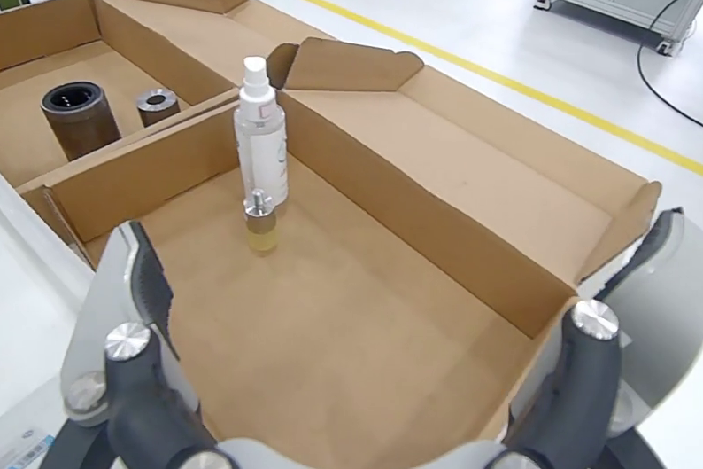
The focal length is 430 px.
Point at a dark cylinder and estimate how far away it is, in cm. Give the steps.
Location: (79, 121)
Endpoints: (51, 130), (108, 103)
Span in pixels = sqrt((108 - 51)^2 + (130 - 103)^2) = 63 px
Real span: about 5.2 cm
Depth = focal length * real span / span in pixels = 430 * 5.2 / 63 = 35.5 cm
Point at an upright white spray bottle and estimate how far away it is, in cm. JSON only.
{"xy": [260, 133], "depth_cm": 33.3}
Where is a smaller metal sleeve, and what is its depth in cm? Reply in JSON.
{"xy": [157, 106], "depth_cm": 40.6}
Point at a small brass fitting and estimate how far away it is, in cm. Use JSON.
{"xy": [262, 230], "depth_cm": 34.8}
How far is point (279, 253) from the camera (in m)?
0.363
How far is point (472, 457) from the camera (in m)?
0.061
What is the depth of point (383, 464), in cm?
25.8
